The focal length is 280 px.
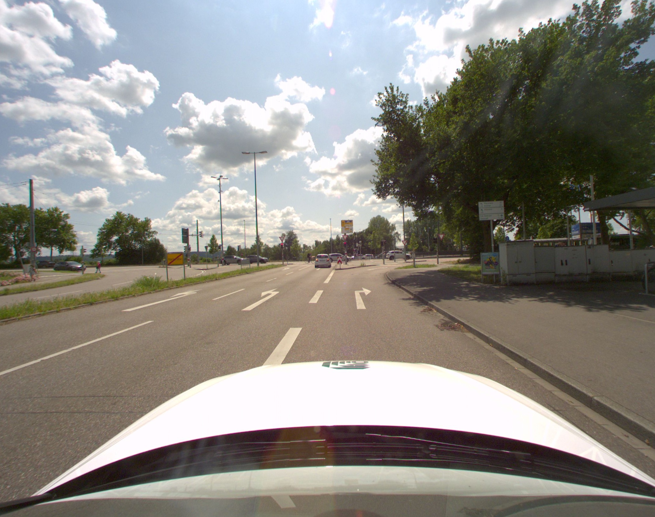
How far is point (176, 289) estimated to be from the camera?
517 inches

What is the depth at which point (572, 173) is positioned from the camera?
1221 cm

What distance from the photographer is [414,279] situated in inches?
545

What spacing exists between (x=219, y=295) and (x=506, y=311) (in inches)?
365

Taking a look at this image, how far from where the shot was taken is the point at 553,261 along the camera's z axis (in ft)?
32.8

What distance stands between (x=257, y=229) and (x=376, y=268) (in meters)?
12.8

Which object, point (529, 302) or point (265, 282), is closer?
point (529, 302)

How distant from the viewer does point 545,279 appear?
32.8 ft

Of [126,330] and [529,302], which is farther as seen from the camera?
[529,302]

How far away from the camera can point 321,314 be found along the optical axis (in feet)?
23.3

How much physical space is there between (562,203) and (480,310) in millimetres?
34952

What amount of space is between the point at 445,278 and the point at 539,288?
4.59 meters

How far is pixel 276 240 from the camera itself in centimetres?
4138

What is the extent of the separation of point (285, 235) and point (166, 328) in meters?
35.7

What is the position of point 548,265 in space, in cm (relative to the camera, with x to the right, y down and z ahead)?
(811, 26, 1001)

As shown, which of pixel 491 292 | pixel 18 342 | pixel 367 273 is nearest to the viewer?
pixel 18 342

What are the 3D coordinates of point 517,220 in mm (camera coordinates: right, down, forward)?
(23770, -4639, 34062)

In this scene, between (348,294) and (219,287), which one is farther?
(219,287)

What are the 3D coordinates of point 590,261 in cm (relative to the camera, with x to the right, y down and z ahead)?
(968, 11, 993)

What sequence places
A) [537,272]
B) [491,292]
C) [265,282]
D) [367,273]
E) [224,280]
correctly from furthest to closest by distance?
[367,273], [224,280], [265,282], [537,272], [491,292]

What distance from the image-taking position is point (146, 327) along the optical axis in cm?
614

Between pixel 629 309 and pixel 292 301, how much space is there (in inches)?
320

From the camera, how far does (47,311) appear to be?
26.5 feet
